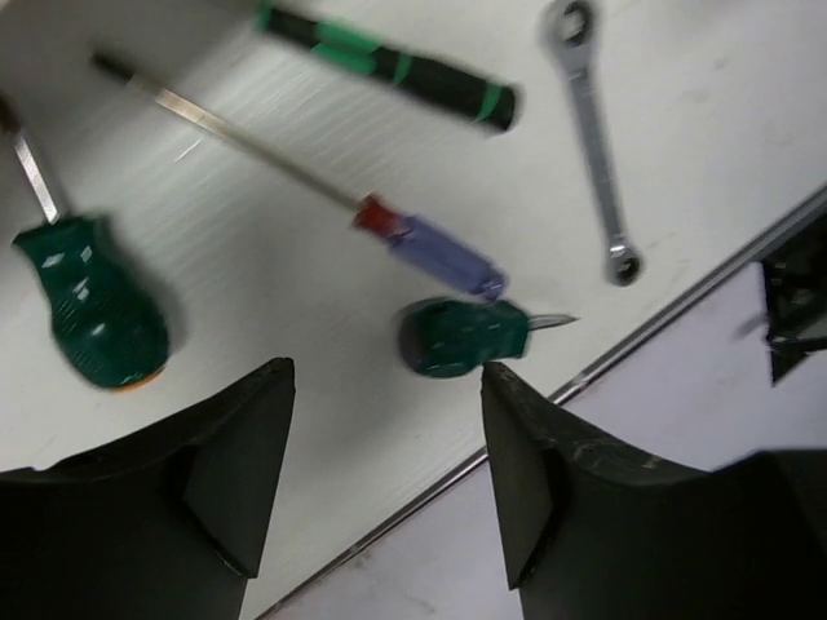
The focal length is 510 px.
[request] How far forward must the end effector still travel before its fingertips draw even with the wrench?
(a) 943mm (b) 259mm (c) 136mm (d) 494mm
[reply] c
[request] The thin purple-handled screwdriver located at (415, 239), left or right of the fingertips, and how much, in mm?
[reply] Right by 10mm
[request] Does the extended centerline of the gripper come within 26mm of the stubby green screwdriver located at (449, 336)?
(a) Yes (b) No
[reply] b
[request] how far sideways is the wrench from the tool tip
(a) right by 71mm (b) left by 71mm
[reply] a
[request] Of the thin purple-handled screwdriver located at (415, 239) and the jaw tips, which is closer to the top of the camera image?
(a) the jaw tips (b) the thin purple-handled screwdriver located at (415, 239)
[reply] b
